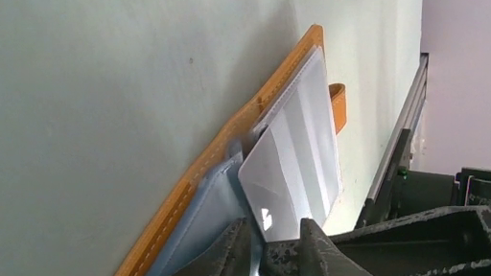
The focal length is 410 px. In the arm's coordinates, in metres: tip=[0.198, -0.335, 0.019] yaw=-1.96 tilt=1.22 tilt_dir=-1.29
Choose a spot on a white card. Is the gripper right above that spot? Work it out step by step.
White card: pixel (299, 151)
Spot straight below the gripper: (271, 226)
Offset right in the image ~ 0.040 m
Offset up in the image ~ 0.019 m
Image right, in the arm's axes = (cos(yaw), sin(yaw)) = (cos(-1.96), sin(-1.96)) = (-0.379, -0.925)
Image up, in the arm's axes = (-sin(yaw), cos(yaw)) = (0.925, -0.379)
Move = offset right * image right + offset up * image up = 0.040 * (-0.379, -0.925) + 0.019 * (0.925, -0.379) = (0.002, -0.044) m
New position = tip + move = (0.198, -0.335) + (0.002, -0.044) = (0.200, -0.379) m
Distance to move = sqrt(0.002**2 + (-0.044)**2) = 0.044 m
Lined up (within 0.02 m)? 0.044 >= 0.02, so no
